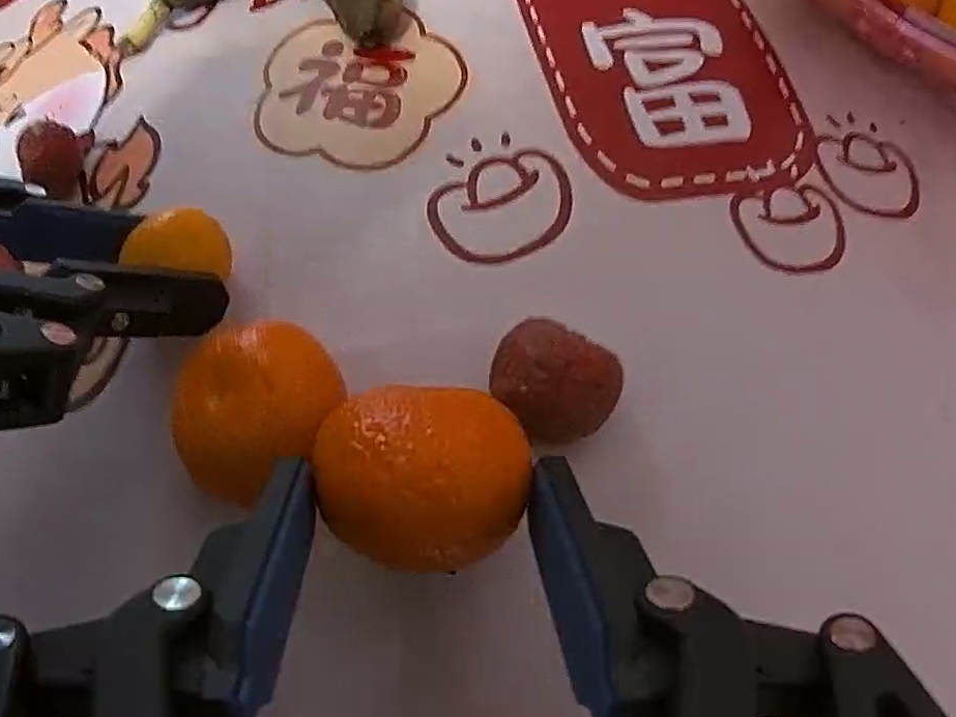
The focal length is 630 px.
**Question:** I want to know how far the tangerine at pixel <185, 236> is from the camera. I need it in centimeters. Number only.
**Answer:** 17

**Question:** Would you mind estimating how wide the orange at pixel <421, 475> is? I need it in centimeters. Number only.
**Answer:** 4

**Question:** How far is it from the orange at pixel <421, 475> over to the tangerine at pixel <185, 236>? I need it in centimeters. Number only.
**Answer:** 11

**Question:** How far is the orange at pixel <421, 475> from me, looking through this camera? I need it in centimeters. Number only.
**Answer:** 10

